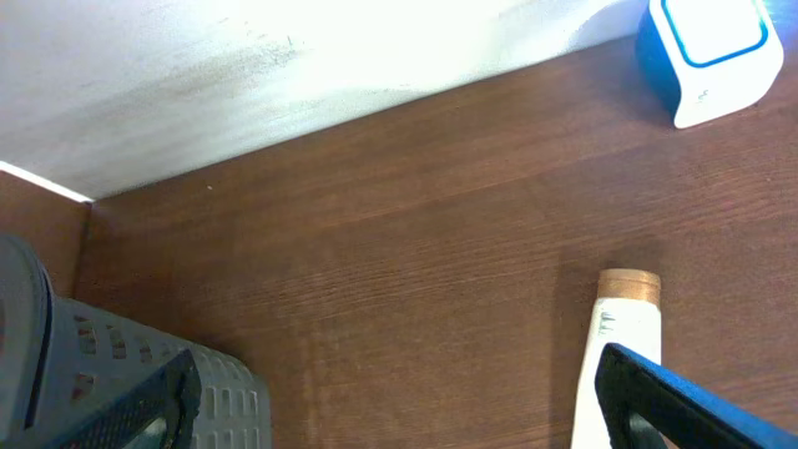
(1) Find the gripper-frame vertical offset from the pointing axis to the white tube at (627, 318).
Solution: Down by 142 millimeters
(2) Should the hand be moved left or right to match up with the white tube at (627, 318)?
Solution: Right
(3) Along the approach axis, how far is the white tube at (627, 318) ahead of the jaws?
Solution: 194 millimeters
